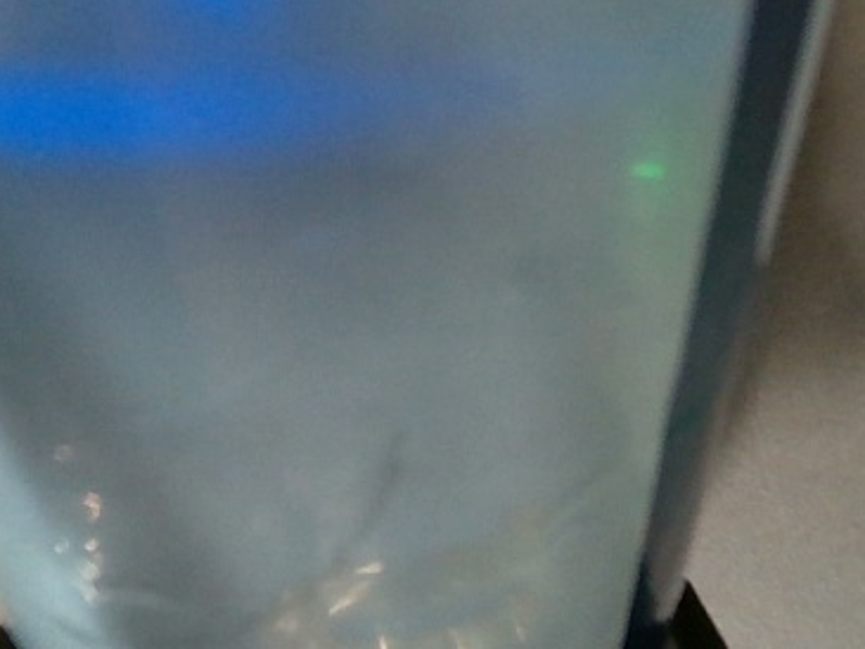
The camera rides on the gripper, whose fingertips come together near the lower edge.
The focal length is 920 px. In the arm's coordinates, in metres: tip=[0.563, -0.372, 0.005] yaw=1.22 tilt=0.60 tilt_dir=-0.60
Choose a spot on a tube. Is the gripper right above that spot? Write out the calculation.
Tube: at (306, 294)
Spot straight below the gripper: (388, 551)
Gap right in the image ≈ -0.001 m
Gap up in the image ≈ 0.086 m
Image right, in the arm's axes = (cos(yaw), sin(yaw)) = (cos(1.22), sin(1.22)) = (0.344, 0.939)
Image up, in the arm's axes = (-sin(yaw), cos(yaw)) = (-0.939, 0.344)
Move = gap right × image right + gap up × image up = -0.001 × (0.344, 0.939) + 0.086 × (-0.939, 0.344) = (-0.081, 0.029) m
Goal = tip + move = (0.563, -0.372) + (-0.081, 0.029) = (0.482, -0.343) m
Length of the move = √((-0.081)² + 0.029²) = 0.086 m
Lined up (within 0.02 m)? 0.086 ≥ 0.02, so no
